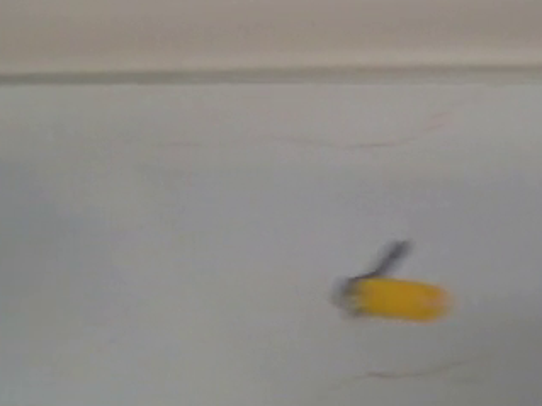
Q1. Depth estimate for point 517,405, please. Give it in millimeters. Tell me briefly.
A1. Seen from the camera, point 517,405 lies at a depth of 278 millimeters.

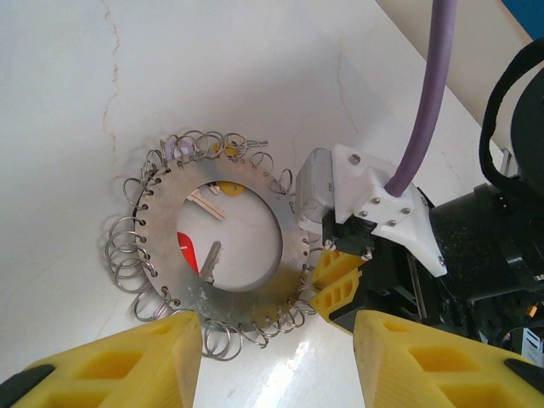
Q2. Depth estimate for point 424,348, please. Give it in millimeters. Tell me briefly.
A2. Seen from the camera, point 424,348 lies at a depth of 71 millimeters.

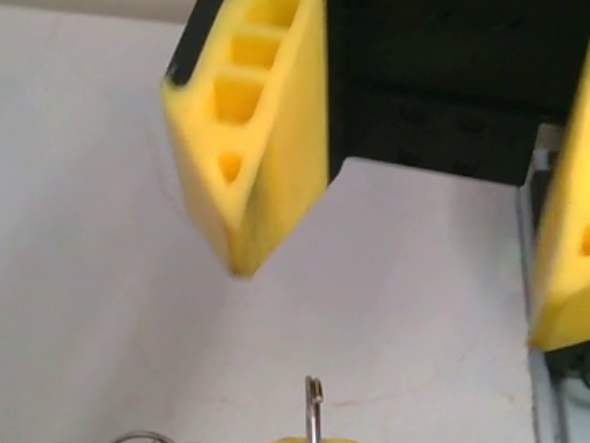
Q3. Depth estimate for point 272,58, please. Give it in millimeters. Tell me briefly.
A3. Seen from the camera, point 272,58 lies at a depth of 132 millimeters.

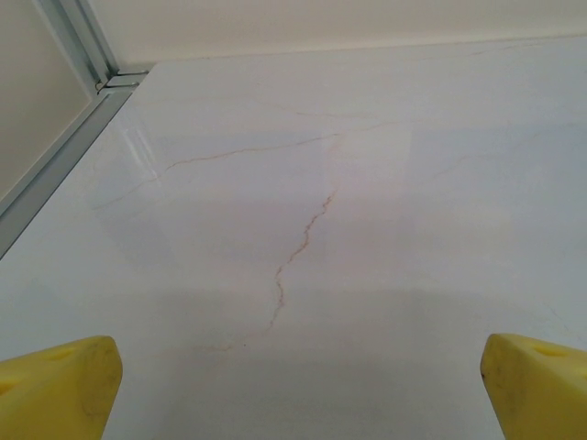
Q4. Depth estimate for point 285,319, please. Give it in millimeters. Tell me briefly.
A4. Seen from the camera, point 285,319 lies at a depth of 180 millimeters.

